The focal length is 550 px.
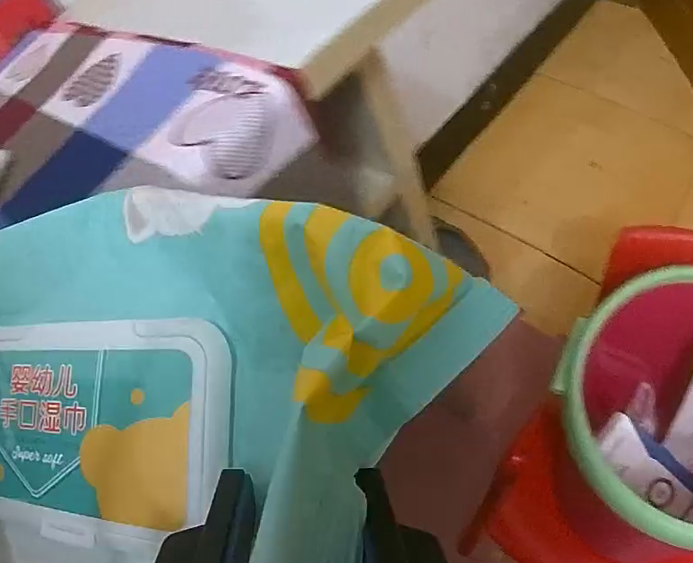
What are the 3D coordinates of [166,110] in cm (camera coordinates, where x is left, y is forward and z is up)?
(9.7, 28.1, 9.6)

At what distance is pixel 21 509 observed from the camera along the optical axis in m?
0.127

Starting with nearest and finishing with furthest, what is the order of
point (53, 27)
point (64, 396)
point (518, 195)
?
point (64, 396) < point (53, 27) < point (518, 195)

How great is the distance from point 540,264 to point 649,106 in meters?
0.570

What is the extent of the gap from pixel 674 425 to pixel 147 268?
0.552 metres

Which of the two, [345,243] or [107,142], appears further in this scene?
[107,142]

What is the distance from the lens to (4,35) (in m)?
0.455

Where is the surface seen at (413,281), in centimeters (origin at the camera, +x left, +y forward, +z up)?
(-1.3, 10.6, 0.0)

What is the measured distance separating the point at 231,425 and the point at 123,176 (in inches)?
7.42

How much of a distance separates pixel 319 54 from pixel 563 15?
1361 millimetres

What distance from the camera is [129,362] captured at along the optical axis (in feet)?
0.428

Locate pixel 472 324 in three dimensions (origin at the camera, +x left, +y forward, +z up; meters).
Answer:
(-0.026, 0.113, -0.009)

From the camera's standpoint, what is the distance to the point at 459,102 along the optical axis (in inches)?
45.01

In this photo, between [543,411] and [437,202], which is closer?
[543,411]

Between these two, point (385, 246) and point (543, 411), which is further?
point (543, 411)

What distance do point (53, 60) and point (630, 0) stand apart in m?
1.631

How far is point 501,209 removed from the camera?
1115 mm

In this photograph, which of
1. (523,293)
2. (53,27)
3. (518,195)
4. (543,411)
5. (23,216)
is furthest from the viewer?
(518,195)

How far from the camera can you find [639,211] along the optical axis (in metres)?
1.024

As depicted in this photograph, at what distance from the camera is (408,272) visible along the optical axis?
10.6 cm

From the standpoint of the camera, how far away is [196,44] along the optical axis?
1.032 feet

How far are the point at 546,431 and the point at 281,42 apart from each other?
52.0cm

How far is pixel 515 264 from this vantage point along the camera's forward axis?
103.7 centimetres
